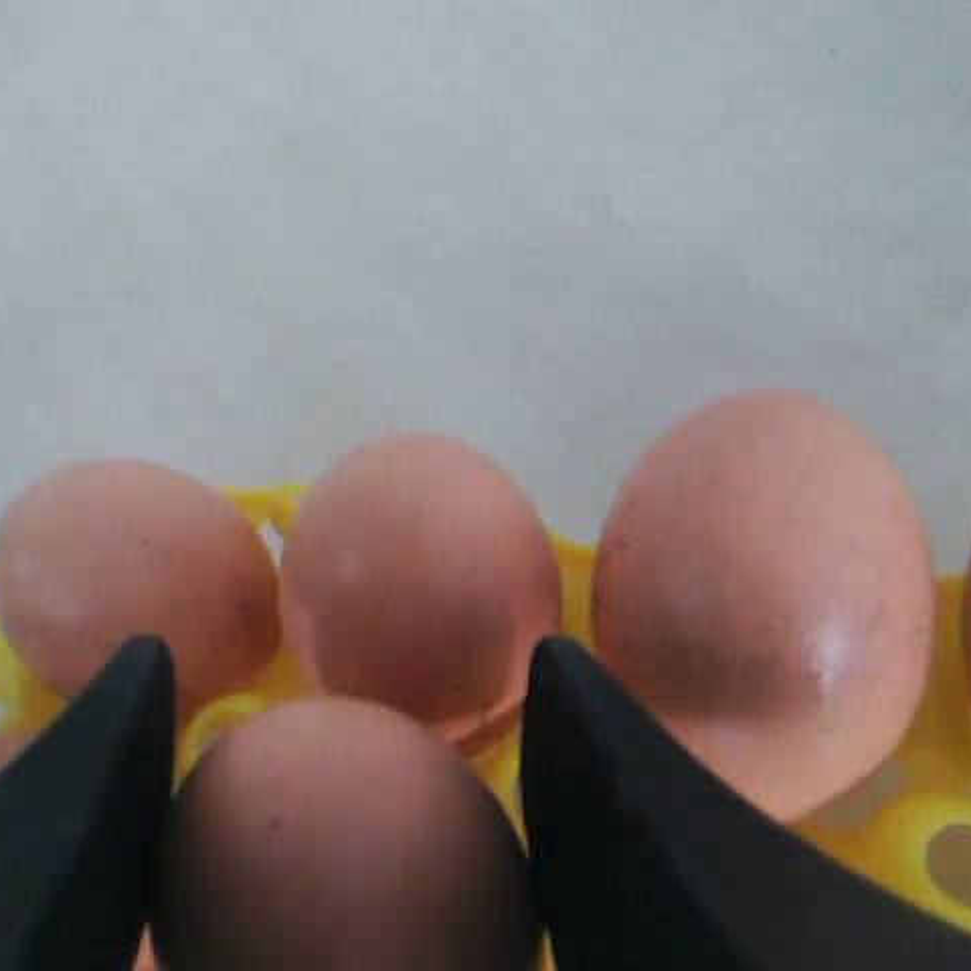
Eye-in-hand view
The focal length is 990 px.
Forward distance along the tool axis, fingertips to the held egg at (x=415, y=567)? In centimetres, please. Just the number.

1.8

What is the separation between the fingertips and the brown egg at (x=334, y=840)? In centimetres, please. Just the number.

2.8

